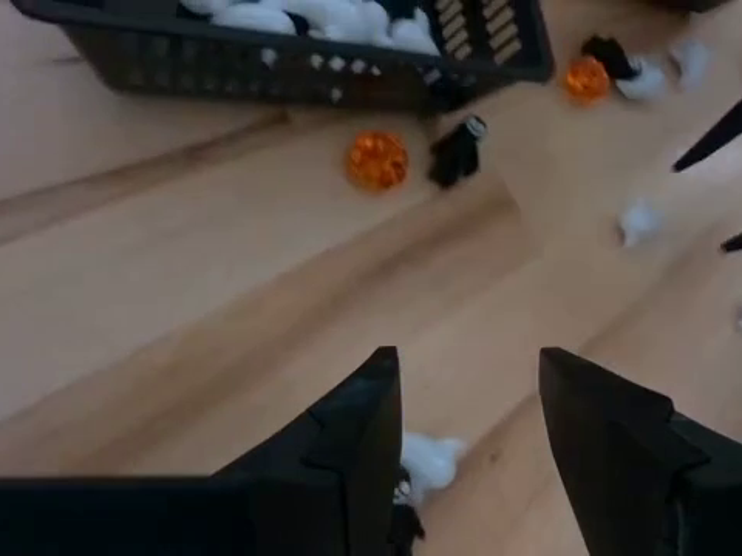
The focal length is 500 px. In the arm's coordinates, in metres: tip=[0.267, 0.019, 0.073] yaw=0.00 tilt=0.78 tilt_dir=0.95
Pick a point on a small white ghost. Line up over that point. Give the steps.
Small white ghost: pixel (640, 221)
Spot straight below the gripper: (350, 387)
Error right in the picture ≈ 0.152 m
Error up in the picture ≈ 0.089 m
Picture right, in the arm's axes = (cos(yaw), sin(yaw)) = (cos(0.00), sin(0.00)) = (1.000, 0.000)
Picture up, in the arm's axes = (-sin(yaw), cos(yaw)) = (0.000, 1.000)
Move = error right * picture right + error up * picture up = 0.152 * (1.000, 0.000) + 0.089 * (0.000, 1.000) = (0.152, 0.089) m
New position = tip + move = (0.267, 0.019) + (0.152, 0.089) = (0.419, 0.108) m
Length of the move = sqrt(0.152^2 + 0.089^2) = 0.176 m
Lined up to begin with (within 0.02 m)? 0.176 >= 0.02, so no
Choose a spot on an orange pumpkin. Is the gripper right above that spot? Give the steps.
Orange pumpkin: pixel (376, 155)
Spot straight below the gripper: (350, 387)
Error right in the picture ≈ 0.003 m
Error up in the picture ≈ 0.087 m
Picture right, in the arm's axes = (cos(yaw), sin(yaw)) = (cos(0.00), sin(0.00)) = (1.000, 0.000)
Picture up, in the arm's axes = (-sin(yaw), cos(yaw)) = (0.000, 1.000)
Move = error right * picture right + error up * picture up = 0.003 * (1.000, 0.000) + 0.087 * (0.000, 1.000) = (0.003, 0.087) m
New position = tip + move = (0.267, 0.019) + (0.003, 0.087) = (0.270, 0.106) m
Length of the move = sqrt(0.003^2 + 0.087^2) = 0.087 m
Lined up (within 0.02 m)? 0.087 >= 0.02, so no
